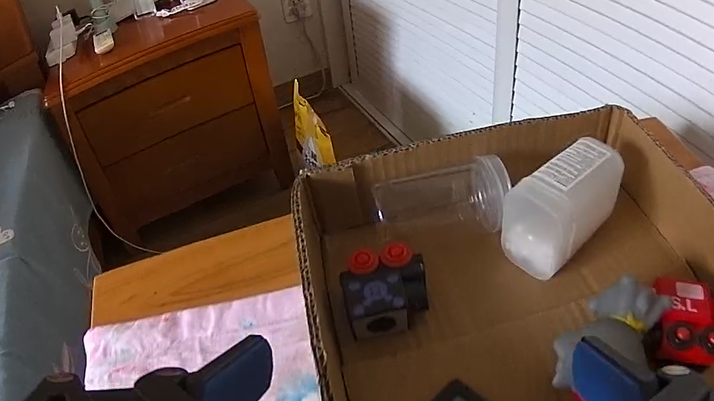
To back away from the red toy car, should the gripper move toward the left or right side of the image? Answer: left
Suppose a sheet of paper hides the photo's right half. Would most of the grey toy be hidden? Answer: yes
